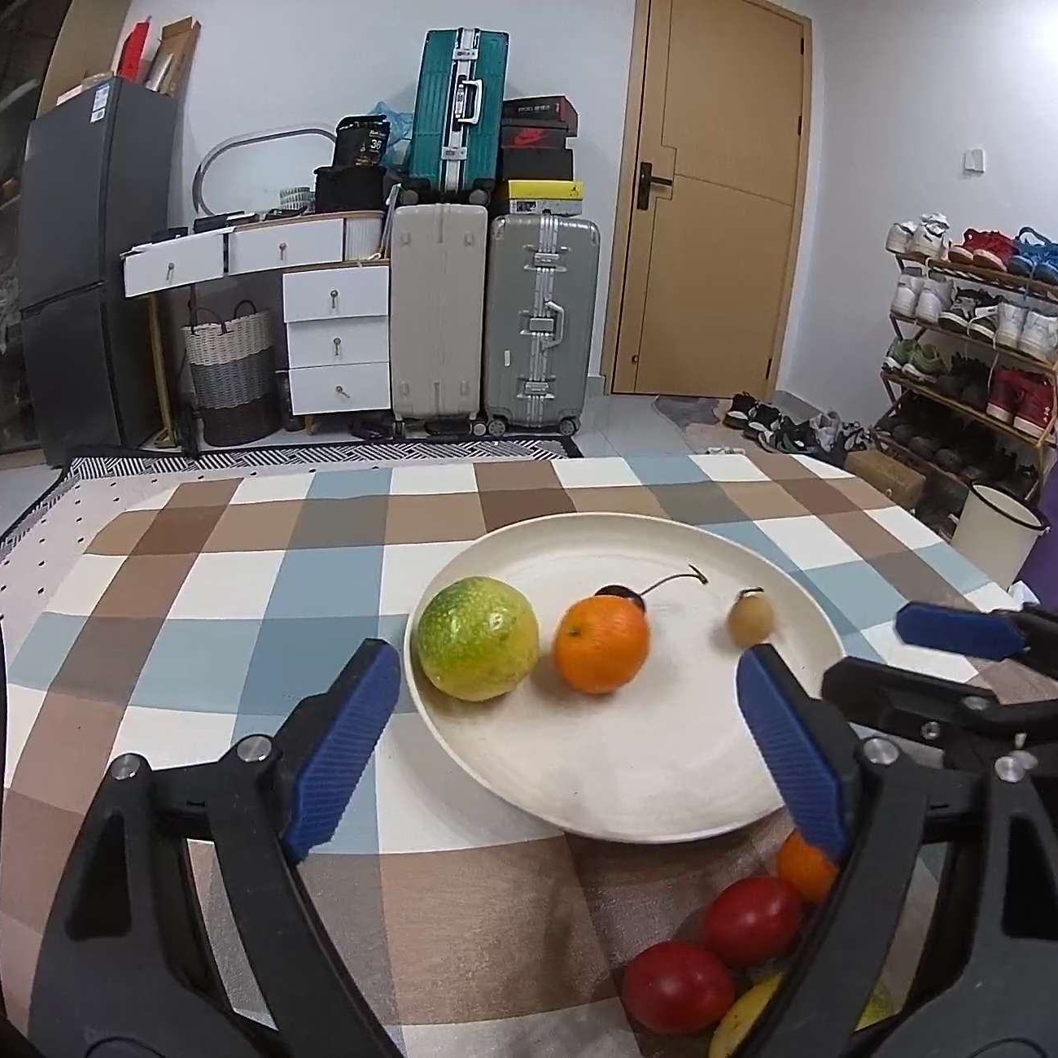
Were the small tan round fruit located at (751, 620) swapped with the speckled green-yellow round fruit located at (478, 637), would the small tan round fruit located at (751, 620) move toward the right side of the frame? No.
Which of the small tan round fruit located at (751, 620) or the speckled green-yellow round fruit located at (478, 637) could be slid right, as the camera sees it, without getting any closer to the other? The small tan round fruit.
